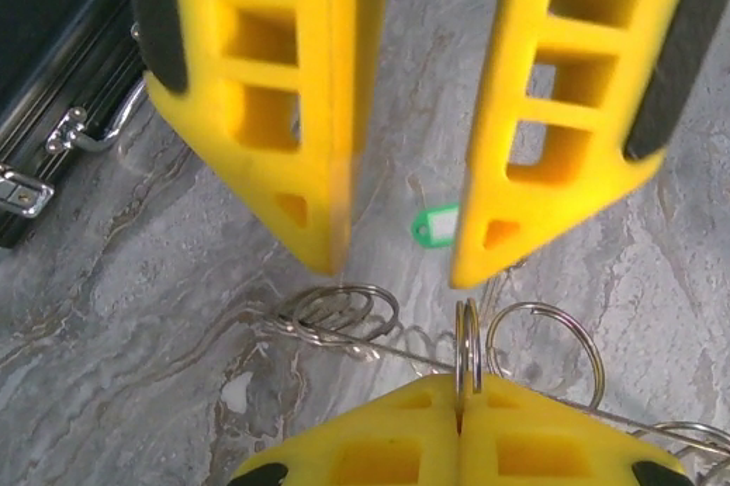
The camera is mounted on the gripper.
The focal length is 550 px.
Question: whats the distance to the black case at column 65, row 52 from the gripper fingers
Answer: 14.9 inches

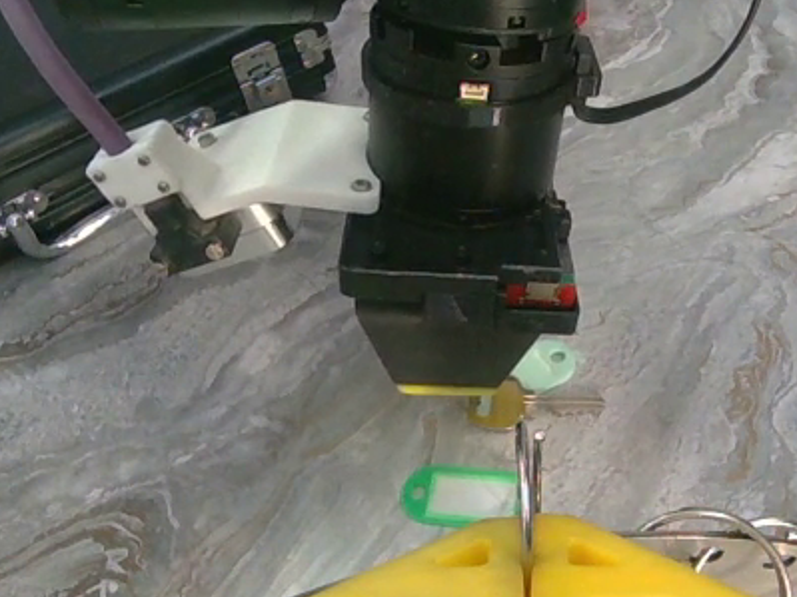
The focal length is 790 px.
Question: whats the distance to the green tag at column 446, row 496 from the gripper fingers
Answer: 7.7 inches

